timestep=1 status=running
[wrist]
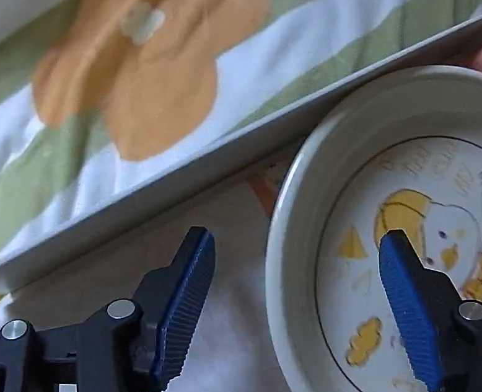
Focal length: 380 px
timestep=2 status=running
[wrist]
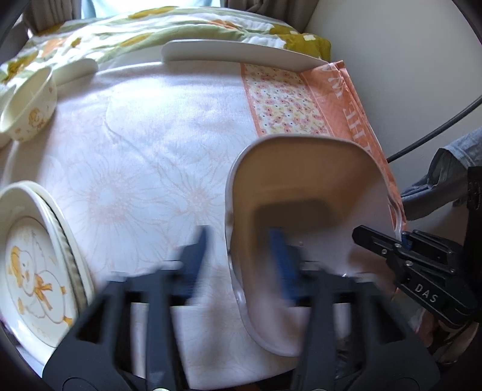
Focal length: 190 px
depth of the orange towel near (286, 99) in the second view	22.5 centimeters
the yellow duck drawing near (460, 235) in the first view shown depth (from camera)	14.6 centimeters
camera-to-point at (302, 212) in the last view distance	16.7 centimeters
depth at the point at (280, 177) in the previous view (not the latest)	14.2 centimeters
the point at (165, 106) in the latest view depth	17.8 centimeters
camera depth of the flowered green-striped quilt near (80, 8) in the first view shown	35.2 centimeters
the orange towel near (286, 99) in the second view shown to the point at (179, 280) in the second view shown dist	23.6 centimeters
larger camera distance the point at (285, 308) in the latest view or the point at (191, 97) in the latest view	The point at (191, 97) in the latest view
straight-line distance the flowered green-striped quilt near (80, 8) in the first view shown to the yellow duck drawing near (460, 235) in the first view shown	40.4 centimeters
